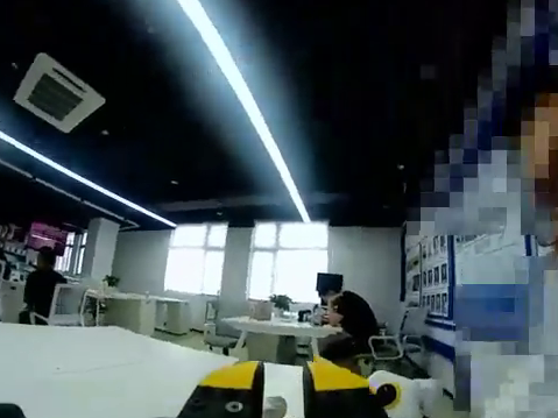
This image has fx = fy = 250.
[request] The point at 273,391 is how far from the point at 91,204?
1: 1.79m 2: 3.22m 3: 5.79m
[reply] 3
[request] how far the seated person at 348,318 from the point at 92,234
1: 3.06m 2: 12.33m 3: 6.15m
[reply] 3
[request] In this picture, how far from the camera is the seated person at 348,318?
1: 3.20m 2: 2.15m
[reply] 2
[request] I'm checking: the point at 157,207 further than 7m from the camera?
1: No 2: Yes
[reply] 1
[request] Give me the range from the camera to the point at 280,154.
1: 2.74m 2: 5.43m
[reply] 1
